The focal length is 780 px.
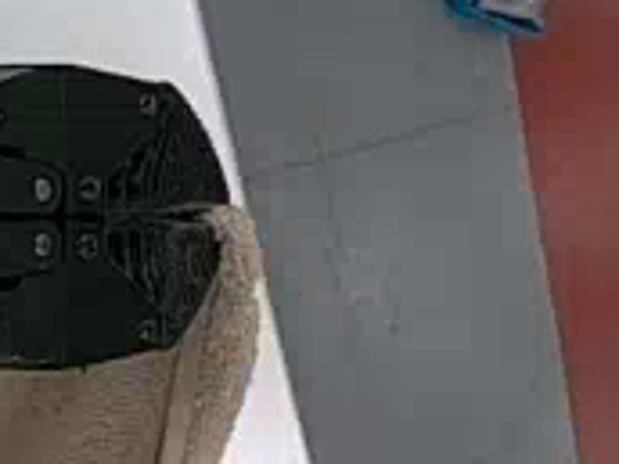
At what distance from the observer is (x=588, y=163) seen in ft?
7.711

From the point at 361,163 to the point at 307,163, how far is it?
0.146 meters

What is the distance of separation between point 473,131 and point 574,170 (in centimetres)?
51.3

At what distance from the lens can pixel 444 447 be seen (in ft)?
6.130

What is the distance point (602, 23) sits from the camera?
242.4cm

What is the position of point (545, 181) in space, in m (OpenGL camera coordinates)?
(0.680, 0.146, -2.175)

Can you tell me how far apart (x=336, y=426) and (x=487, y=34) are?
3.492 feet

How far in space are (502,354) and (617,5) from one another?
4.299 feet

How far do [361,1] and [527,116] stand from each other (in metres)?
0.670

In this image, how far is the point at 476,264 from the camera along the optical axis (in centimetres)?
195.5

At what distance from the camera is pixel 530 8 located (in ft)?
6.187

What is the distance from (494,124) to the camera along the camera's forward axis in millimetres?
2014

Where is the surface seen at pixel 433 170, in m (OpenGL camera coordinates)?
(0.298, 0.146, -1.842)

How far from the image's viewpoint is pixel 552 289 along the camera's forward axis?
7.224 ft

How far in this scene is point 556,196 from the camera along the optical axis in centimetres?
221.5

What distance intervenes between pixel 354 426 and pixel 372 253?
1.209ft

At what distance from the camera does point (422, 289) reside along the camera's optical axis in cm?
182.3

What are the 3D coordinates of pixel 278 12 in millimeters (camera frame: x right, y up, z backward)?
(-52, 425, -1549)

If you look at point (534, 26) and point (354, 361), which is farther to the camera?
point (534, 26)
